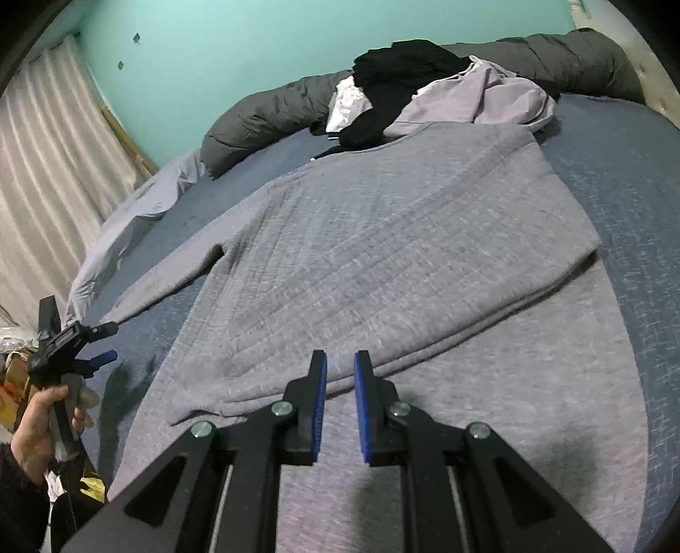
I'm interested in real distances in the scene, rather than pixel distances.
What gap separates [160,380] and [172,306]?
15.7 cm

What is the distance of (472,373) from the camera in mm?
141

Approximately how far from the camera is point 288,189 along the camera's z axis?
1.385 ft

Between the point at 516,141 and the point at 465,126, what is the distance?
0.295ft

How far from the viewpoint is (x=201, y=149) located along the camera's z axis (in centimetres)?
84.5

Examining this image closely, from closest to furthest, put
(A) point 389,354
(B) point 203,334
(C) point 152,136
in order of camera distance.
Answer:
1. (A) point 389,354
2. (B) point 203,334
3. (C) point 152,136

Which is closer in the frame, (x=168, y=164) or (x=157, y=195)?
(x=157, y=195)

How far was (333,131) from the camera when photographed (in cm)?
57.5

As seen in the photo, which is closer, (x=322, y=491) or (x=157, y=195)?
(x=322, y=491)

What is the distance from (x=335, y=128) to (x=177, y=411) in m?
0.665

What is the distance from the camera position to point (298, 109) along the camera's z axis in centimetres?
72.4

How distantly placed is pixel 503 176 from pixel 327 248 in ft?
0.694

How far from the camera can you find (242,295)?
291 millimetres

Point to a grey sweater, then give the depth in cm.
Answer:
(383, 238), 24.6 cm

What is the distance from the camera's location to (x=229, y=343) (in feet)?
0.791

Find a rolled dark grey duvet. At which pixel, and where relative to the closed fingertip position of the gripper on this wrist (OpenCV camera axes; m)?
(272, 115), offset (-0.236, -0.657, 0.614)

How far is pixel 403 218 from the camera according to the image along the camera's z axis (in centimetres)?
25.1

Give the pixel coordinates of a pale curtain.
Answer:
(43, 170)

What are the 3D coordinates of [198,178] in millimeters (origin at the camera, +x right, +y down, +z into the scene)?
(-729, -590, 1113)

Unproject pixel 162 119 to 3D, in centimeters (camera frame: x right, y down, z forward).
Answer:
(-114.7, -112.1, 112.3)
